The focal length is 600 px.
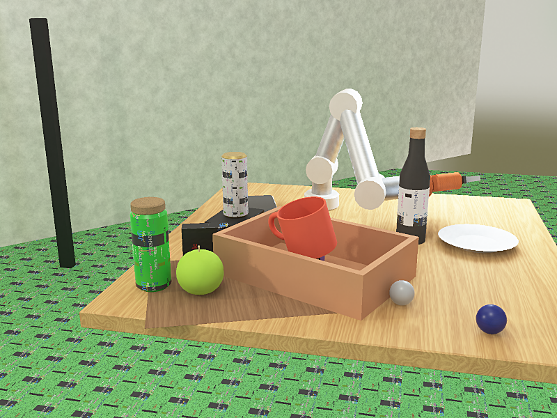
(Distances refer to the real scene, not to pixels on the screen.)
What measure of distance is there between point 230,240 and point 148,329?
0.208m

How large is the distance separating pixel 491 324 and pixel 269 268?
1.168ft

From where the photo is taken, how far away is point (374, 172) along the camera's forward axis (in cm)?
127.8

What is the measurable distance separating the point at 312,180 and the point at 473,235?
0.382 m

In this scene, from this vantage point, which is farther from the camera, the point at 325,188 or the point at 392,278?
the point at 325,188

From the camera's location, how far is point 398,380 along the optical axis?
7.625 ft

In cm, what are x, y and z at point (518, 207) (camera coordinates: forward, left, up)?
(144.8, -57.8, 0.4)

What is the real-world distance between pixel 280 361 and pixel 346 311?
5.226 feet

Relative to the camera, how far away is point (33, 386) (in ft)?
7.503

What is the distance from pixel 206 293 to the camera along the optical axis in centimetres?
98.6

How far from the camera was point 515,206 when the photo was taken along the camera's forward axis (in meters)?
1.453

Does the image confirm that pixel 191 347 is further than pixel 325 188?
Yes

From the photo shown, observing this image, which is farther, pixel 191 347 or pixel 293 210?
pixel 191 347

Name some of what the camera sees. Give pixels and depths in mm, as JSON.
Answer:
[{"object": "ball", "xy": [402, 292], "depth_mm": 942}, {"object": "can", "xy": [234, 184], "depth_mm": 1244}, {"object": "mug", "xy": [306, 229], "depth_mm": 983}, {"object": "bottle", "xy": [414, 189], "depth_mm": 1178}]

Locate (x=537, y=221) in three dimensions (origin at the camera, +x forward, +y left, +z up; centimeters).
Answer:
(134.6, -57.9, -2.9)

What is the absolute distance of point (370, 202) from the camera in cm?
125.9

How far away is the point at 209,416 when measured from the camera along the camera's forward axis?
2.118m

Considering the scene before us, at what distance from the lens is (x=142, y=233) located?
3.188 ft
